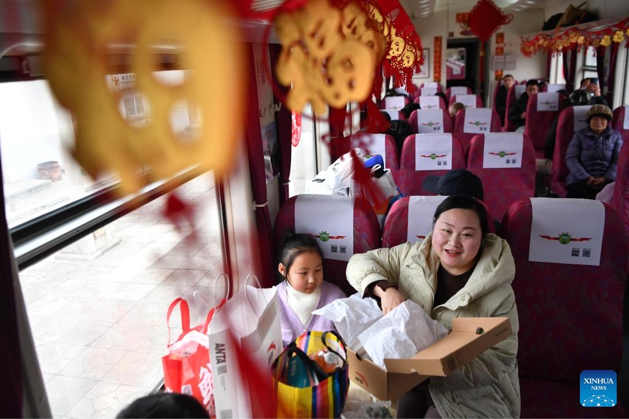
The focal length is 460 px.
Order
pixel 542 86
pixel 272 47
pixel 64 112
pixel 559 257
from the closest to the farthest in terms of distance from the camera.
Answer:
1. pixel 64 112
2. pixel 272 47
3. pixel 559 257
4. pixel 542 86

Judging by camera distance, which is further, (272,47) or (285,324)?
(285,324)

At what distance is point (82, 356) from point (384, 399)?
1.51 meters

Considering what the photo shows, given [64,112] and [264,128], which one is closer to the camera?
[64,112]

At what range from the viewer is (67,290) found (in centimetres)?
178

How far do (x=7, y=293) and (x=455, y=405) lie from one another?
1231mm

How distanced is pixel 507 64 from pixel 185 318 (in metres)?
11.6

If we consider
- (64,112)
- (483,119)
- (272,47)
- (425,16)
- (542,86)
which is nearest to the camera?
(64,112)

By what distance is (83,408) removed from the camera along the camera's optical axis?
196 cm

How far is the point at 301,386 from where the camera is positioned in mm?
1185

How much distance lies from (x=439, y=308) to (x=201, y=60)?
1392 millimetres

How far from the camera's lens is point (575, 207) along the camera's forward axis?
1.75m

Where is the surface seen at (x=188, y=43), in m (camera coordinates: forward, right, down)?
(0.41, -0.11, -0.15)

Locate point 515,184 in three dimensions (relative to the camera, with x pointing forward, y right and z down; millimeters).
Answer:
(3197, 1397, -171)

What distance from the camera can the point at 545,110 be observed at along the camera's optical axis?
5.82 m

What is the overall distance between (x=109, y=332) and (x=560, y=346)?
1.93 meters

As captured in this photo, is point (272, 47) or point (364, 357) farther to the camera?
point (364, 357)

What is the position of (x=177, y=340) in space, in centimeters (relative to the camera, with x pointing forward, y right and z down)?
(127, -38, 36)

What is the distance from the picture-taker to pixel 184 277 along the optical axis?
46cm

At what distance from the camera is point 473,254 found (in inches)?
62.2

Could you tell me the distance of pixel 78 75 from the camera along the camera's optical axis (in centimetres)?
39

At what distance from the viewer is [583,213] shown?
1.74m

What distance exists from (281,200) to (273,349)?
128 cm
